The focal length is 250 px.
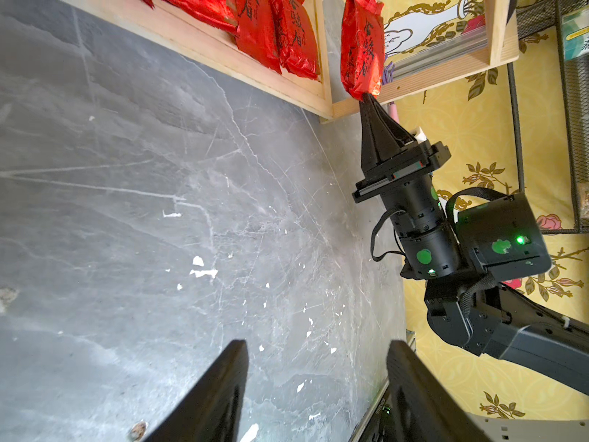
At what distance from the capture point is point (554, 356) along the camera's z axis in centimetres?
22.3

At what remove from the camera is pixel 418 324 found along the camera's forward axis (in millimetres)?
717

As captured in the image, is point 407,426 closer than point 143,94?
Yes

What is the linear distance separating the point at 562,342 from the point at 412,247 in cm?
15.4

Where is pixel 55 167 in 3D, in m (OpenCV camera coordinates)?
(-0.129, -0.028, 0.144)

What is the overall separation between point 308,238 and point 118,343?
0.697 feet

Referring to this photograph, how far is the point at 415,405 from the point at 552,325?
0.271 m

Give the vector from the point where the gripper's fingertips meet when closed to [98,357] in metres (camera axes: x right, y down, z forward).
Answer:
(-0.121, 0.026, 0.058)

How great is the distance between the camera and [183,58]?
0.663 feet

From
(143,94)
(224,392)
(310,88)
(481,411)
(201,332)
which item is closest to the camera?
(224,392)

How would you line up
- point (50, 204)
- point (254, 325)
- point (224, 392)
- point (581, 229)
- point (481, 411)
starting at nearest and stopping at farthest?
point (224, 392)
point (50, 204)
point (254, 325)
point (581, 229)
point (481, 411)

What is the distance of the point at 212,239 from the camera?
0.705 feet

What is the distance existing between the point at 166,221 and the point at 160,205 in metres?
0.011

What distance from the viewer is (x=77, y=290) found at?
14.9 cm

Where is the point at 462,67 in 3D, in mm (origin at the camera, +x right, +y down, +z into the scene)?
(180, -154, 245)

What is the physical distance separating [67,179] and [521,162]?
29.38 inches

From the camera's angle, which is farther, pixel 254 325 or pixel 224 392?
pixel 254 325

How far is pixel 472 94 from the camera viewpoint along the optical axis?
0.624 metres

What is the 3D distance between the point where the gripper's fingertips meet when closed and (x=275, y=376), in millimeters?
200

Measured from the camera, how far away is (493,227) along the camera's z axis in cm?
22.5

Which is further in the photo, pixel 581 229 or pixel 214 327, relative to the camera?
pixel 581 229

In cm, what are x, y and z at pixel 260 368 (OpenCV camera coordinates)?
(-3.2, 13.5, 24.9)

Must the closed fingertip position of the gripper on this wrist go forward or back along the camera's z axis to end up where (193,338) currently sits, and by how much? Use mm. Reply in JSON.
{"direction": "forward", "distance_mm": 102}

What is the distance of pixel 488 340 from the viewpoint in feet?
0.798

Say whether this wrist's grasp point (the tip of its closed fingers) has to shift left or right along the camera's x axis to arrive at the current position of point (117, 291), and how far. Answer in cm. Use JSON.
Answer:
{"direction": "left", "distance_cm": 11.6}

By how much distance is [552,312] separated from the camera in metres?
0.233

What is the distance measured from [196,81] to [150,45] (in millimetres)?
36
